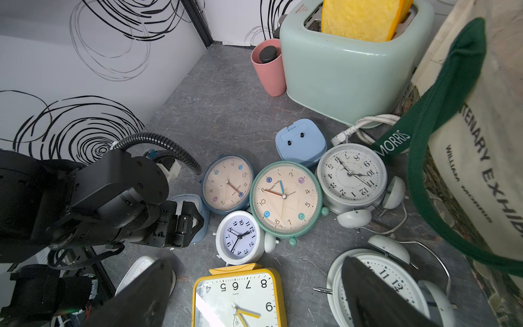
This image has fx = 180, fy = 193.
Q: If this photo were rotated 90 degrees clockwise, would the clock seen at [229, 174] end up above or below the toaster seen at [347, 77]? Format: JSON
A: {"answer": "above"}
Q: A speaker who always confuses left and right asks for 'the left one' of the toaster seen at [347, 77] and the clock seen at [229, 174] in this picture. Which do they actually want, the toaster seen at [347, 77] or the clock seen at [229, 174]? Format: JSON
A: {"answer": "the toaster"}
